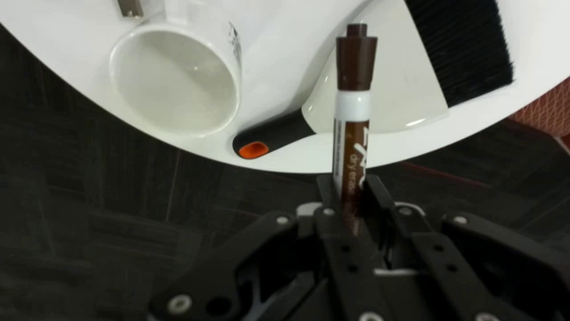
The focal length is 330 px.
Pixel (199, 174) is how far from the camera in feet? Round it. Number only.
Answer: 5
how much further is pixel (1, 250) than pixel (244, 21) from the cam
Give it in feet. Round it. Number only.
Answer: 6
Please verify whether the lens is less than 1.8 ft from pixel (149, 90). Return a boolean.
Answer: true
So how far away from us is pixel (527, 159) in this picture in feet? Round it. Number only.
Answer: 5
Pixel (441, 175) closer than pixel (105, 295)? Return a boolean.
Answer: true
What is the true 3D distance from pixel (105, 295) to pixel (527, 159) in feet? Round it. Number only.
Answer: 10
